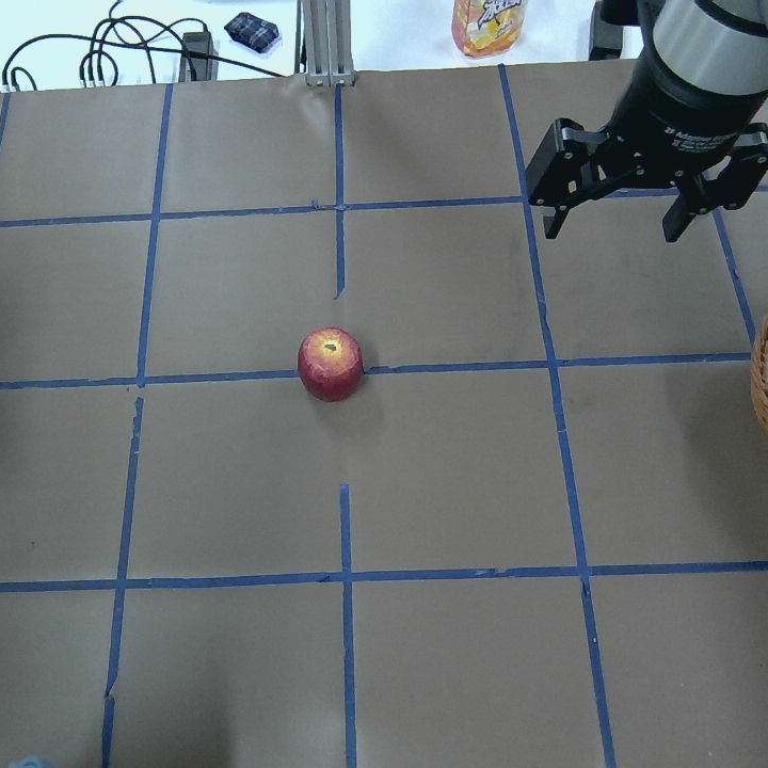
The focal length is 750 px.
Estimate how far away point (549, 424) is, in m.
0.841
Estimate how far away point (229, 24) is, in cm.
122.0
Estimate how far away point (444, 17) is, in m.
1.209
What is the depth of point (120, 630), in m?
0.772
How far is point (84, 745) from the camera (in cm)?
73.2
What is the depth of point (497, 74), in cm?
106.0
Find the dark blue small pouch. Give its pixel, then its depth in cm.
(254, 33), 120.3 cm
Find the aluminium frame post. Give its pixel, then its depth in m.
(323, 50), 1.008 m
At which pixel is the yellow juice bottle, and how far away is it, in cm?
(480, 29), 113.6 cm
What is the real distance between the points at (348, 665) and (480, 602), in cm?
15.0
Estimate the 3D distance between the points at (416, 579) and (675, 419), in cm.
34.5
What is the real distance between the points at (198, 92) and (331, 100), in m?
0.198
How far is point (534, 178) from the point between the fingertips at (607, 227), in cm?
10.2
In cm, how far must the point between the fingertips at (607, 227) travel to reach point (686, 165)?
12.5
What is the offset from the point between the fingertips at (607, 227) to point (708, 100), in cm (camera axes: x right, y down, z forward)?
-0.8, -3.4, -16.7
